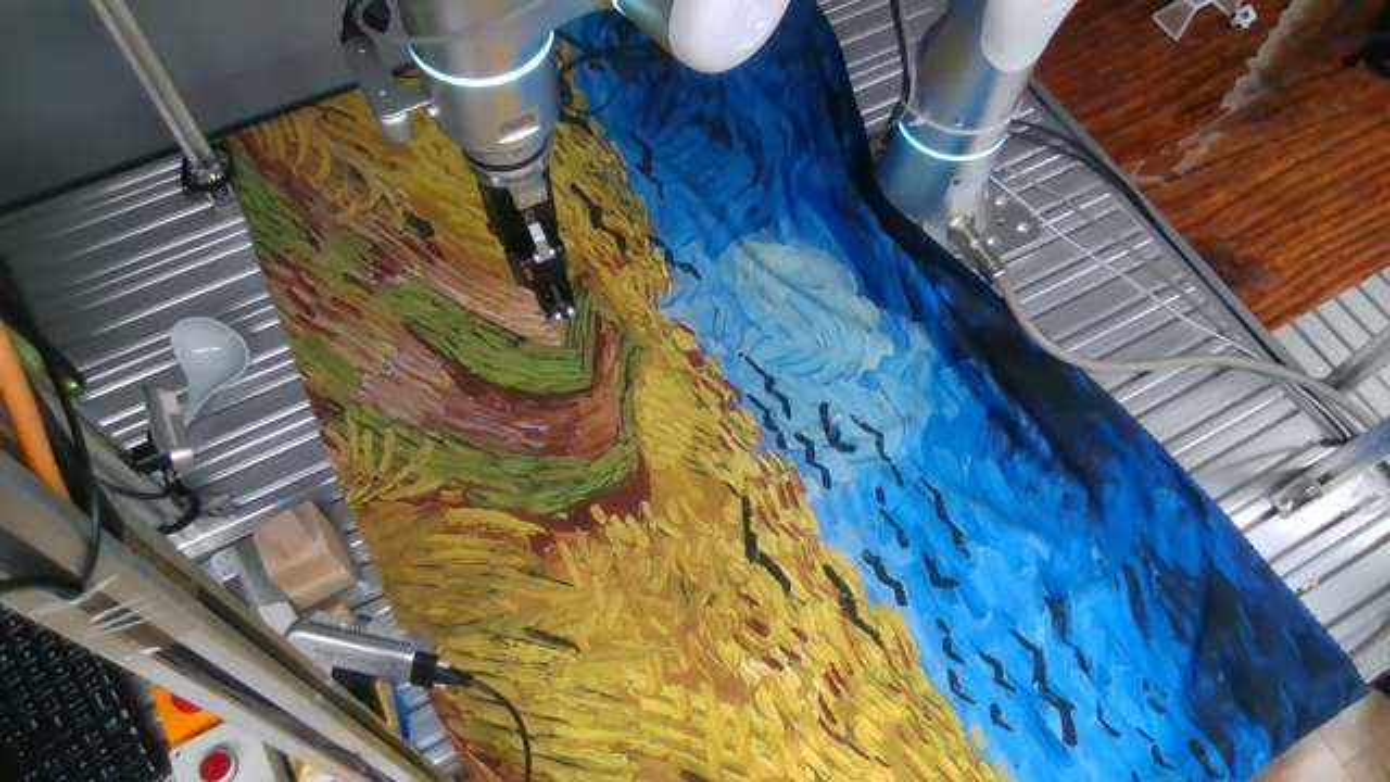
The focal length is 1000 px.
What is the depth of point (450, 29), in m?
0.64
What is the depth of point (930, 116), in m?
1.04
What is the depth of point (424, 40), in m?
0.65
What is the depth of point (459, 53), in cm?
65.3
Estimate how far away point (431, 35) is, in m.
0.65
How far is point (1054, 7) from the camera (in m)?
0.91
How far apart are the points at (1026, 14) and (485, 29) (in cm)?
51.1
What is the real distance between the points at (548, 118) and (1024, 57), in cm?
49.3
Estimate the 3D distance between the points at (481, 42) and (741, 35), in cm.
16.8
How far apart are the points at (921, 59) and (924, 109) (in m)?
0.05
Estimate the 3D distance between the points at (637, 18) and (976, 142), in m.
0.53
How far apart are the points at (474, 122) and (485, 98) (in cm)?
2.7
